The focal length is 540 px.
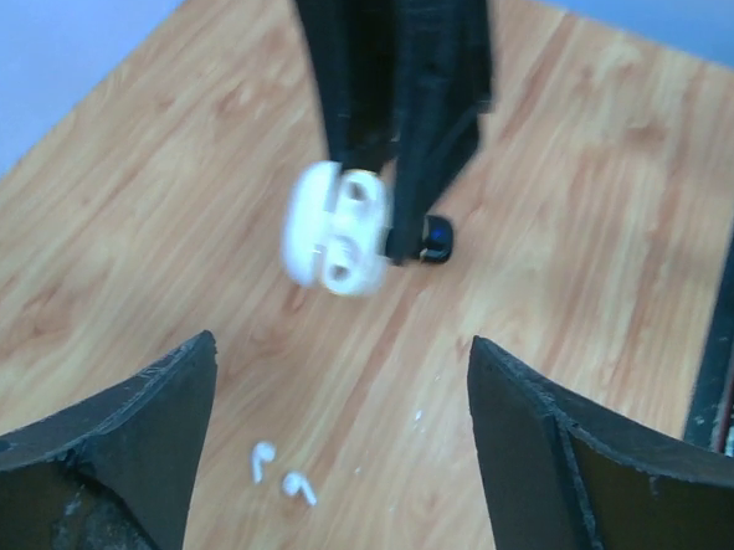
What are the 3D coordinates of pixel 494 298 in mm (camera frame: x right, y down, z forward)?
(123, 23, 523)

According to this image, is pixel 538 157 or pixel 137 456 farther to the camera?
pixel 538 157

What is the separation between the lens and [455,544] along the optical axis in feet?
1.38

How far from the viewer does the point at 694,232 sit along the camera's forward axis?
576mm

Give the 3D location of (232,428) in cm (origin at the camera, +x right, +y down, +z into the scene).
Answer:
(-11.4, 13.1, 44.9)

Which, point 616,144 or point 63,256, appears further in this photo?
point 616,144

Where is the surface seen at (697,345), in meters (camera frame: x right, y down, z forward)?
(0.312, 0.067, 0.515)

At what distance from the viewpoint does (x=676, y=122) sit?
0.65 meters

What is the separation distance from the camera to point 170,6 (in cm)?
67.5

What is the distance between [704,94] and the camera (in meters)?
0.67

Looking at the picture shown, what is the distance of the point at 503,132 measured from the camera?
62.2cm

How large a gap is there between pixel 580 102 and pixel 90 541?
69.3 cm

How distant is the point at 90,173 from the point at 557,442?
1.926 ft

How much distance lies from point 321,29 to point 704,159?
57.4 cm

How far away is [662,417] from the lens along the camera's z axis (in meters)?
0.48

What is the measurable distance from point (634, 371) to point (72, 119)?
639 millimetres

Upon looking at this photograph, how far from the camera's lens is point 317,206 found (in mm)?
209

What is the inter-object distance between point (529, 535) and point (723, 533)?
0.05 metres

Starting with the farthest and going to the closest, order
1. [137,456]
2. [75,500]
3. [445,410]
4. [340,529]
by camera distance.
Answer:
[445,410] → [340,529] → [137,456] → [75,500]

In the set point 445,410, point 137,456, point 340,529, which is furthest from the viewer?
point 445,410

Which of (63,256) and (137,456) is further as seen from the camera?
(63,256)

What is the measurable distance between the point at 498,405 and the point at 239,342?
0.39 meters

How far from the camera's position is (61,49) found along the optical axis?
21.81 inches
